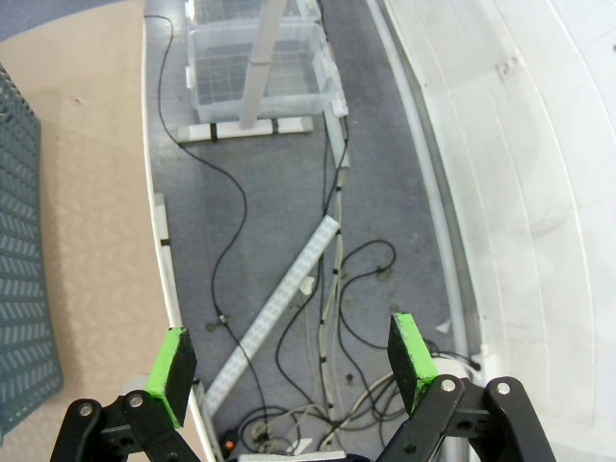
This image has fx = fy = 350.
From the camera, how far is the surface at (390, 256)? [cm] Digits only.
130.6
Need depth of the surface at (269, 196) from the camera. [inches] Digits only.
48.8
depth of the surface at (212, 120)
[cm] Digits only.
116.3
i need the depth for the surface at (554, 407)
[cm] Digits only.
87.5
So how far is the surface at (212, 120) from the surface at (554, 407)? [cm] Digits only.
156.2
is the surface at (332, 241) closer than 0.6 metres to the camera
No.
